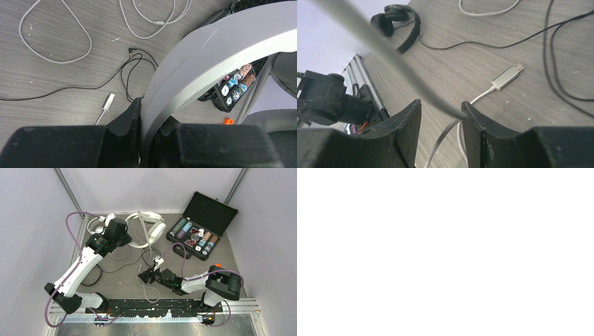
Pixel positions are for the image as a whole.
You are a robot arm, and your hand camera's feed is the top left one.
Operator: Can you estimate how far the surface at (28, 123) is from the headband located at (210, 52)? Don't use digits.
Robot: forty-one centimetres
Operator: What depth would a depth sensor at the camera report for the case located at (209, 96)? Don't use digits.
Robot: fifty-five centimetres
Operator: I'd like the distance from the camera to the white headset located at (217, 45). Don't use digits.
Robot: seven centimetres
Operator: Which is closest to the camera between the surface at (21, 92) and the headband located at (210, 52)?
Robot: the headband located at (210, 52)
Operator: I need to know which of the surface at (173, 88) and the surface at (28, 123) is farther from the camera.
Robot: the surface at (28, 123)
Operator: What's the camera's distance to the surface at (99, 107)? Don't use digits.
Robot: forty centimetres
